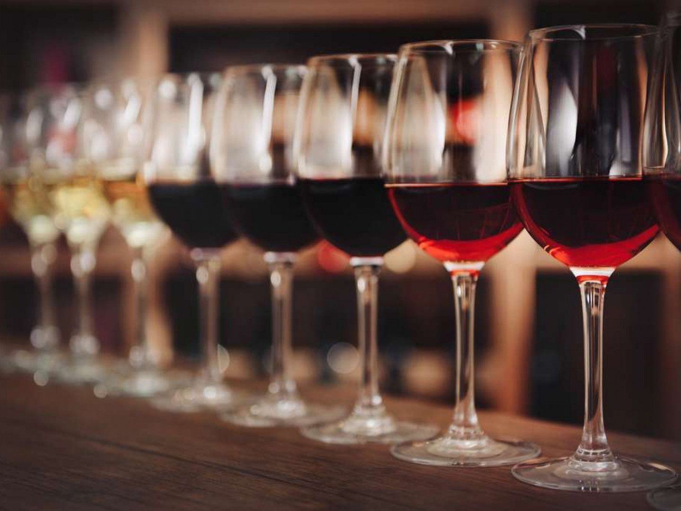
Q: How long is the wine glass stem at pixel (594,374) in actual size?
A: approx. 8.5 centimetres
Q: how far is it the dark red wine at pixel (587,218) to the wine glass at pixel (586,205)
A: approx. 0.6 centimetres
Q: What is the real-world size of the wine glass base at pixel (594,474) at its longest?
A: approx. 7.6 centimetres
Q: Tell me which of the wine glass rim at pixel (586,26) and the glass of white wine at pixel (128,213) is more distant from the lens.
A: the glass of white wine
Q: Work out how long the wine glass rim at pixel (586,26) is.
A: approx. 6.1 centimetres
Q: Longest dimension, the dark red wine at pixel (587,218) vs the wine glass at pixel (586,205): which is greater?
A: the wine glass
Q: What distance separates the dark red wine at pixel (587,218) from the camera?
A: approx. 76.9 centimetres
